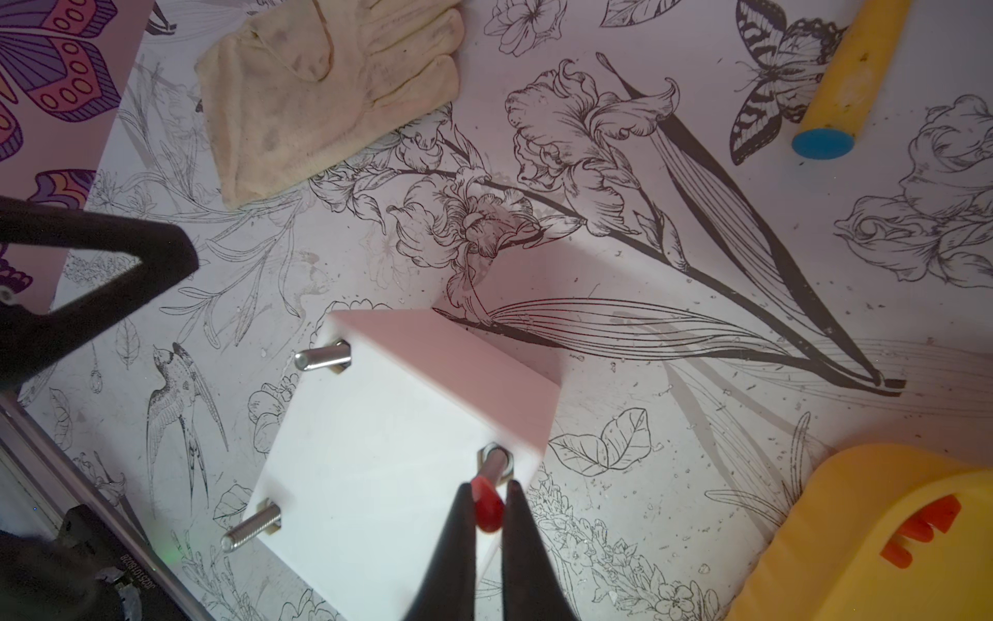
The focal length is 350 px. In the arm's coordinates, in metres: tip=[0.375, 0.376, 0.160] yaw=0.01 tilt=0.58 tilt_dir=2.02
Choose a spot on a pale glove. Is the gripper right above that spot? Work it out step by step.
Pale glove: pixel (326, 72)
Going straight down, the gripper lands at: (515, 456)
Gap right in the picture ≈ -0.171 m
Gap up in the picture ≈ 0.231 m
Picture right, in the arm's axes = (cos(yaw), sin(yaw)) = (cos(0.01), sin(0.01)) = (1.000, 0.010)
Picture up, in the arm's axes = (-sin(yaw), cos(yaw)) = (-0.010, 1.000)
Move = gap right × picture right + gap up × picture up = -0.171 × (1.000, 0.010) + 0.231 × (-0.010, 1.000) = (-0.173, 0.229) m
Target = tip + move = (0.375, 0.376) + (-0.173, 0.229) = (0.202, 0.605) m
Distance to move = √((-0.173)² + 0.229²) = 0.287 m
Lined up (within 0.02 m)? 0.287 ≥ 0.02, so no
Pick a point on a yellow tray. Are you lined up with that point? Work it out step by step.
Yellow tray: pixel (822, 576)
Going straight down, the gripper lands at: (515, 456)
Gap right in the picture ≈ 0.122 m
Gap up in the picture ≈ -0.055 m
Picture right, in the arm's axes = (cos(yaw), sin(yaw)) = (cos(0.01), sin(0.01)) = (1.000, 0.010)
Picture up, in the arm's axes = (-sin(yaw), cos(yaw)) = (-0.010, 1.000)
Move = gap right × picture right + gap up × picture up = 0.122 × (1.000, 0.010) + (-0.055) × (-0.010, 1.000) = (0.123, -0.054) m
Target = tip + move = (0.375, 0.376) + (0.123, -0.054) = (0.498, 0.322) m
Distance to move = √(0.123² + (-0.054)²) = 0.134 m
Lined up (within 0.02 m)? 0.134 ≥ 0.02, so no
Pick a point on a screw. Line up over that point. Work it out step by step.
Screw: pixel (246, 531)
Going straight down, the gripper lands at: (515, 456)
Gap right in the picture ≈ -0.114 m
Gap up in the picture ≈ -0.037 m
Picture right, in the arm's axes = (cos(yaw), sin(yaw)) = (cos(0.01), sin(0.01)) = (1.000, 0.010)
Picture up, in the arm's axes = (-sin(yaw), cos(yaw)) = (-0.010, 1.000)
Move = gap right × picture right + gap up × picture up = -0.114 × (1.000, 0.010) + (-0.037) × (-0.010, 1.000) = (-0.114, -0.038) m
Target = tip + move = (0.375, 0.376) + (-0.114, -0.038) = (0.261, 0.338) m
Distance to move = √((-0.114)² + (-0.038)²) = 0.120 m
Lined up already (within 0.02 m)? 0.120 ≥ 0.02, so no
